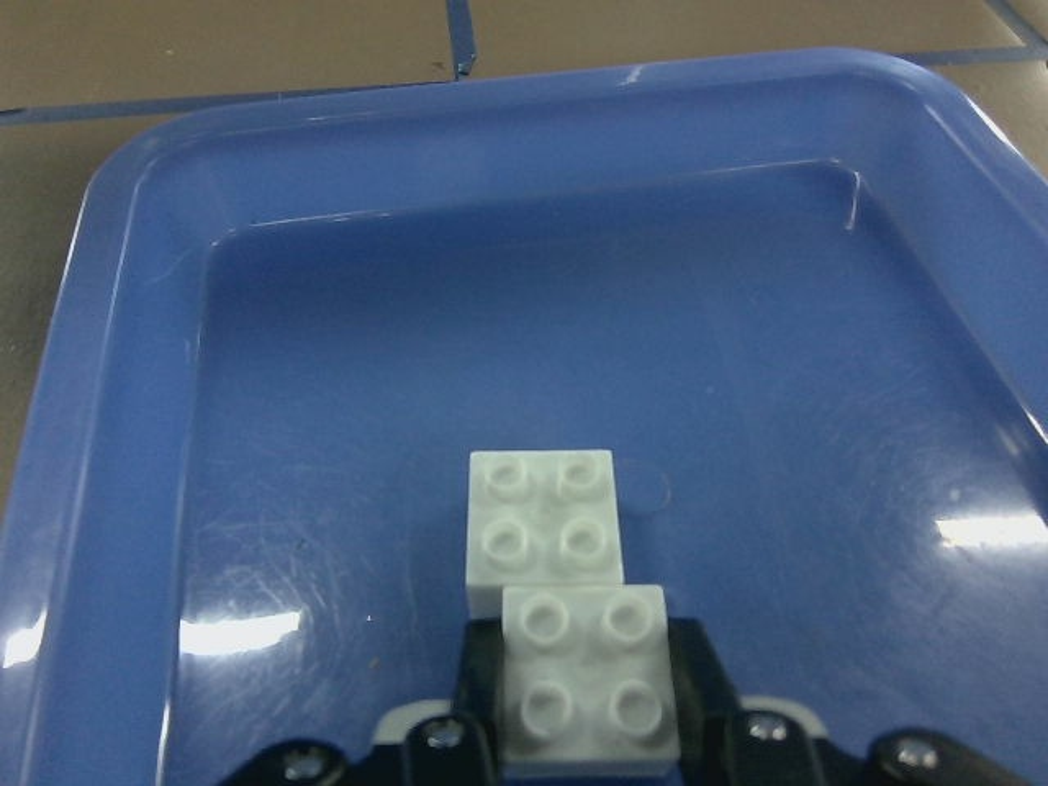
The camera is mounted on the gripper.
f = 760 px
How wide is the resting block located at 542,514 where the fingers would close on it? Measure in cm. 3.2 cm
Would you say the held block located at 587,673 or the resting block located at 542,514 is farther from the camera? the resting block
